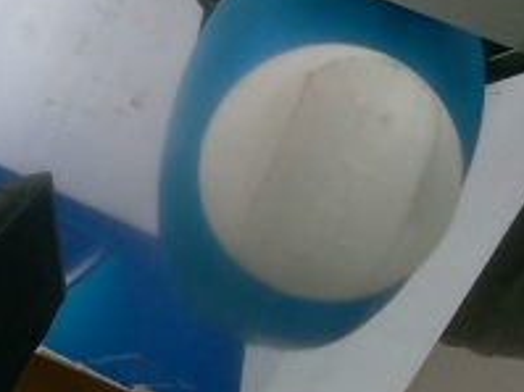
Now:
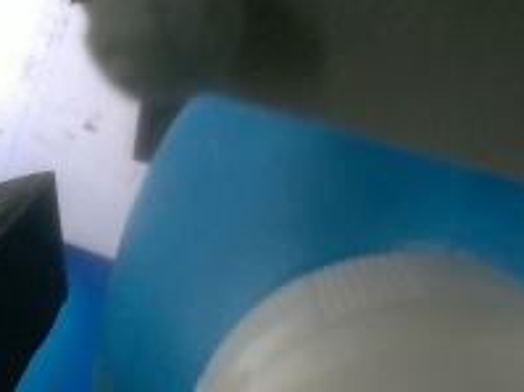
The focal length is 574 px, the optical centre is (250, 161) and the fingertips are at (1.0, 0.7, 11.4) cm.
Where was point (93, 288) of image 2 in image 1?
[133, 256]
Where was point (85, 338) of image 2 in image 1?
[127, 298]
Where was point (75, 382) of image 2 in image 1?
[119, 333]
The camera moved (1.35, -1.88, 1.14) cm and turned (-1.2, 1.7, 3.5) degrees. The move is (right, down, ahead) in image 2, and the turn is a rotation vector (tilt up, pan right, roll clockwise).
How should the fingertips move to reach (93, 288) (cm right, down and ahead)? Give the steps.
Same point in image 1: (133, 256)
Lens distortion: small
Without the rotation = (133, 256) rotated by (1.2, -1.7, -3.5) degrees = (121, 252)
Shift in y = 252 - 288 = -36 px
Pixels from centre = 252 - 161 = 91 px
Depth = (focal length * move down - pixels from centre * move ahead) / shift = (574 * (-1.88) - 91 * 1.14) / (-36) = (-1079.12 - 103.74) / (-36) = -1182.86 / (-36) = 32.9 cm
Right of the camera = (x - centre x) * depth / focal length = (93 - 250) * 32.9 / 574 = -9.0 cm
Down from the camera = (y - centre y) * depth / focal length = (288 - 161) * 32.9 / 574 = 7.3 cm
Offset = (right, down, depth) - fingertips = (-9.0, 7.3, 32.9) - (1.0, 0.7, 11.4) = (-10.0, 6.6, 21.5) cm
If I closed now, would that point be between the fingertips? no
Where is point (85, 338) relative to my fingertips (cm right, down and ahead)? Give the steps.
Same point in image 1: (127, 298)
Lens distortion: small
Without the rotation = (127, 298) rotated by (1.2, -1.7, -3.5) degrees = (118, 294)
Shift in y = 294 - 338 = -44 px
Pixels from centre = 294 - 161 = 133 px
Depth = (focal length * move down - pixels from centre * move ahead) / shift = (574 * (-1.88) - 133 * 1.14) / (-44) = (-1079.12 - 151.62) / (-44) = -1230.74 / (-44) = 28.0 cm
Right of the camera = (x - centre x) * depth / focal length = (85 - 250) * 28.0 / 574 = -8.0 cm
Down from the camera = (y - centre y) * depth / focal length = (338 - 161) * 28.0 / 574 = 8.6 cm
Offset = (right, down, depth) - fingertips = (-8.0, 8.6, 28.0) - (1.0, 0.7, 11.4) = (-9.0, 7.9, 16.6) cm
If I closed now, would that point be between the fingertips? no
